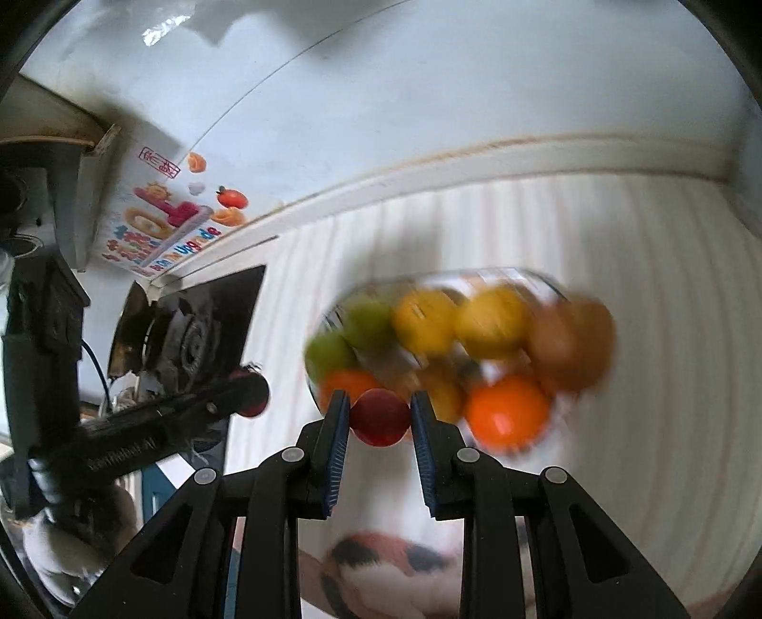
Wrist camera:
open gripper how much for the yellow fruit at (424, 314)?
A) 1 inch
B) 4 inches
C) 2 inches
C

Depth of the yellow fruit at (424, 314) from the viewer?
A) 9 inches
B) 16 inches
A

